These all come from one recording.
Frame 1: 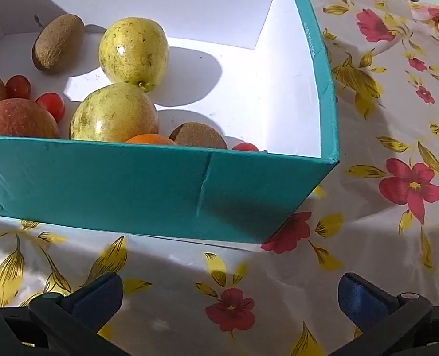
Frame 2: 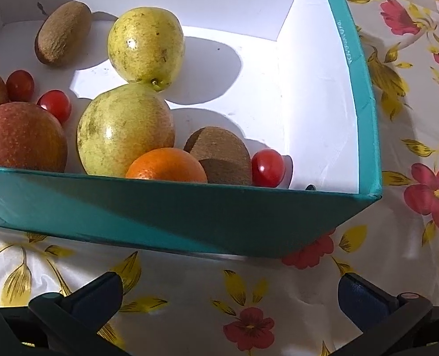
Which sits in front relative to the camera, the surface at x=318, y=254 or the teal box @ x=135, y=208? Out of the surface at x=318, y=254 and the teal box @ x=135, y=208, closest to the camera is the teal box @ x=135, y=208.
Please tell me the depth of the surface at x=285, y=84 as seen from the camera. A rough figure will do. From the viewpoint of this photo, the surface at x=285, y=84 is 27 centimeters away.
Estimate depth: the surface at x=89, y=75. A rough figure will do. From where the picture was taken, the surface at x=89, y=75 is about 25 centimeters away.
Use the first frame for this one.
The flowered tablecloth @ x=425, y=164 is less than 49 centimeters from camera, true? yes
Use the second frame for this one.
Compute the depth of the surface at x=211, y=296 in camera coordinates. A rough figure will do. Relative to the camera, the surface at x=211, y=296 sits at a depth of 19 centimeters.
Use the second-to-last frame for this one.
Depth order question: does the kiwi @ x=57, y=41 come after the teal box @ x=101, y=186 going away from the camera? yes
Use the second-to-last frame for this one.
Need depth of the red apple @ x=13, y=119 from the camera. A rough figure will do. The distance from the camera to the red apple @ x=13, y=119 is 17 centimeters.
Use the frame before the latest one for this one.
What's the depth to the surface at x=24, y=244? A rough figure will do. From the lens, the surface at x=24, y=244 is about 19 centimeters away.
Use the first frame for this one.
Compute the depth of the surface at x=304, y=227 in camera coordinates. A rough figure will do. The surface at x=304, y=227 has a depth from the camera of 22 centimeters.
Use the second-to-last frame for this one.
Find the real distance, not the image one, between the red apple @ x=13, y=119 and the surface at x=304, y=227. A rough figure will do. The estimated distance from the surface at x=304, y=227 to the red apple @ x=13, y=119 is 20 centimeters.
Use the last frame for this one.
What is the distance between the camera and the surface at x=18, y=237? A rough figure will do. The range from the camera to the surface at x=18, y=237 is 19 centimeters.
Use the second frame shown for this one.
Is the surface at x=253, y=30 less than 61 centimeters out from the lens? yes
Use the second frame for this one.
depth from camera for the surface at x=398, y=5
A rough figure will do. The surface at x=398, y=5 has a depth from the camera of 37 centimeters.
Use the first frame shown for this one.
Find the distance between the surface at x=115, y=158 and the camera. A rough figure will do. The photo places the surface at x=115, y=158 at a depth of 13 centimeters.
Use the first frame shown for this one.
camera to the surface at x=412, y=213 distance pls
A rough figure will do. The surface at x=412, y=213 lies at roughly 26 centimeters from the camera.
